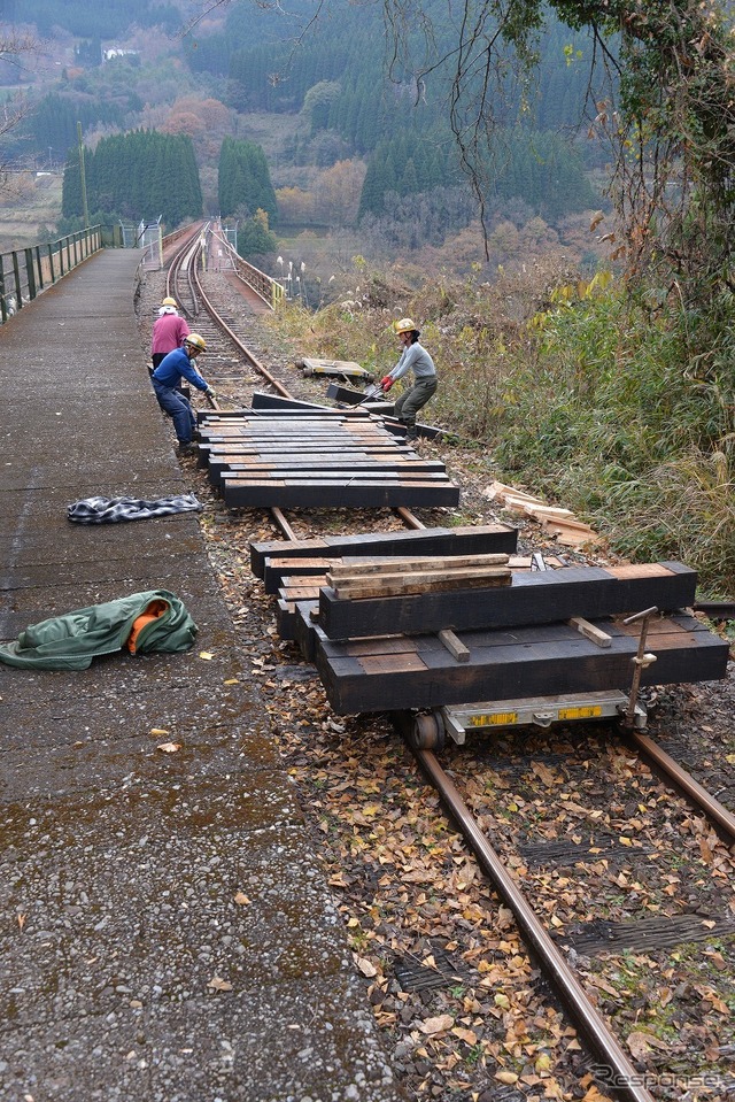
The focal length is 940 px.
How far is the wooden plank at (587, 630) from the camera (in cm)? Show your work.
Edges: (570, 619), (611, 644)
Physical span: about 28.7 cm
Apparent span = sqrt((611 - 570)^2 + (644 - 619)^2) = 48 px
Depth = focal length * physical span / apparent span = 940 * 28.7 / 48 = 562.0 cm
